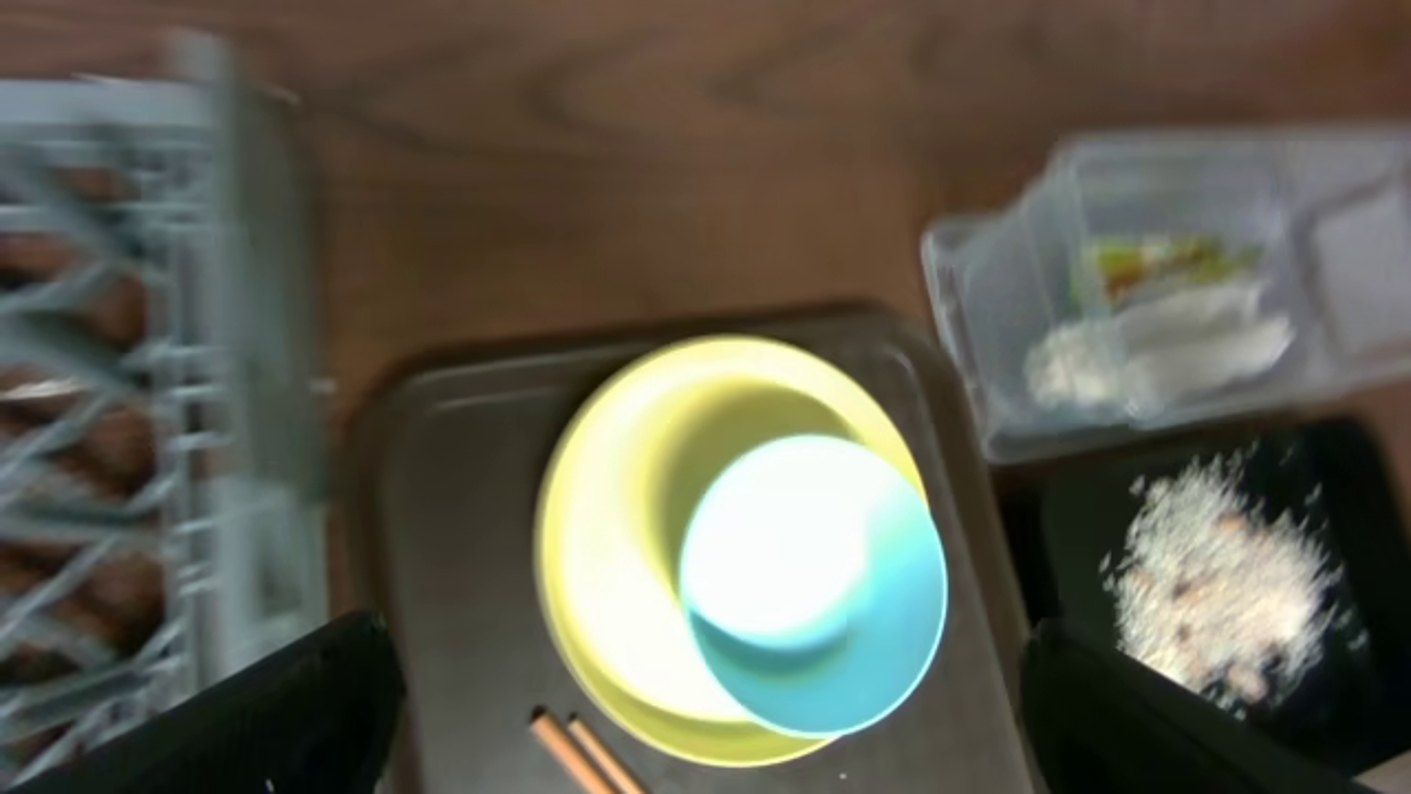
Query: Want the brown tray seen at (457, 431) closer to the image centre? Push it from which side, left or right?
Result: left
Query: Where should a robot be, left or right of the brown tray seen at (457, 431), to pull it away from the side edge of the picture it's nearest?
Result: right
